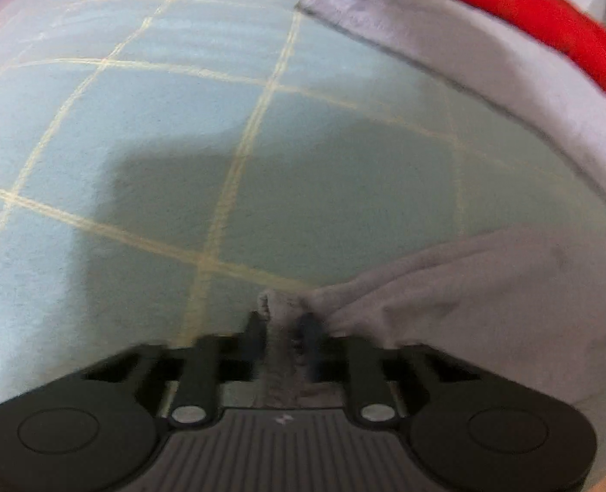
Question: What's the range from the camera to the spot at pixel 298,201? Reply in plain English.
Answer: Maybe 20 centimeters.

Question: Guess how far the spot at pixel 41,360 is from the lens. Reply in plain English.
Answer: I'd estimate 13 centimeters.

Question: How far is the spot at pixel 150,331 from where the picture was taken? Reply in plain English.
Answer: Estimated at 15 centimeters.

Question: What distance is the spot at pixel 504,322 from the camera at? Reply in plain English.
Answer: I'd say 17 centimeters.

